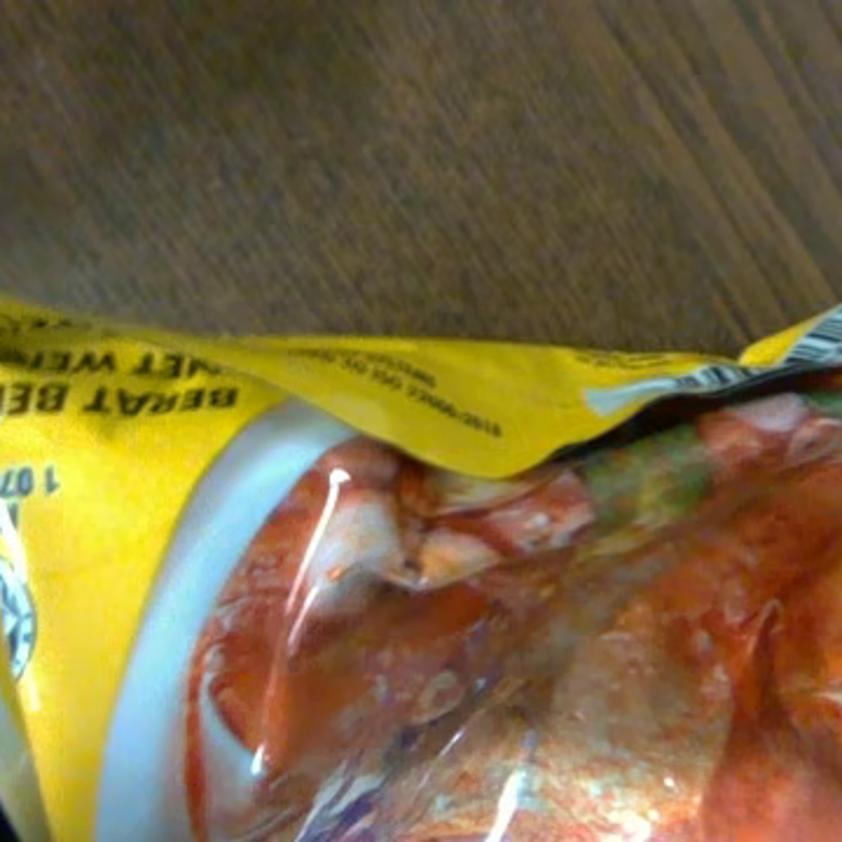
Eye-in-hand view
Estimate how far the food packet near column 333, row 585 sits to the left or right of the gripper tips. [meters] 0.015 meters to the left
